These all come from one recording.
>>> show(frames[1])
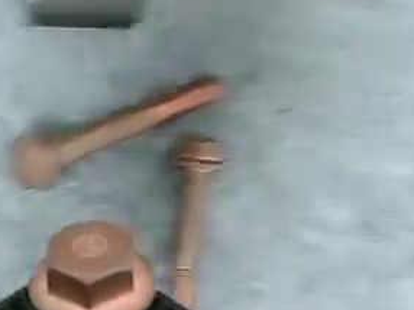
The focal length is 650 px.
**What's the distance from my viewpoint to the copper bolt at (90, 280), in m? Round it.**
0.10m

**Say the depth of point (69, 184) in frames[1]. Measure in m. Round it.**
0.22m

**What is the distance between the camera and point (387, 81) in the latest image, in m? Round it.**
0.26m

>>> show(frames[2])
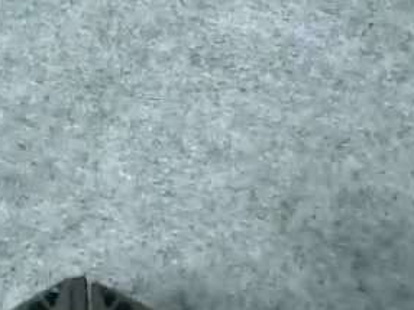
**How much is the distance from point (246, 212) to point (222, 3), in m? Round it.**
0.08m

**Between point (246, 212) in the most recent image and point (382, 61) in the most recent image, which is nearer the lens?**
point (246, 212) in the most recent image

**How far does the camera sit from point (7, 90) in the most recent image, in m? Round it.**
0.19m

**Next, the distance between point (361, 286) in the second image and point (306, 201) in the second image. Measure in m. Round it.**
0.03m

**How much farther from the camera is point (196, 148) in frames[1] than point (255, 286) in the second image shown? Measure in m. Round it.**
0.04m

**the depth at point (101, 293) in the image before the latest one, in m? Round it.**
0.11m

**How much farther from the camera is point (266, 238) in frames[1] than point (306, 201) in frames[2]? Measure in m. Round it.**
0.06m

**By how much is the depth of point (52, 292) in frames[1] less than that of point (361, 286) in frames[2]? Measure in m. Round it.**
0.07m

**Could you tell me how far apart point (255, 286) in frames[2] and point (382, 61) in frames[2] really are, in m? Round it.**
0.09m

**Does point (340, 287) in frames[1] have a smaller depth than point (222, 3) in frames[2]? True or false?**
false

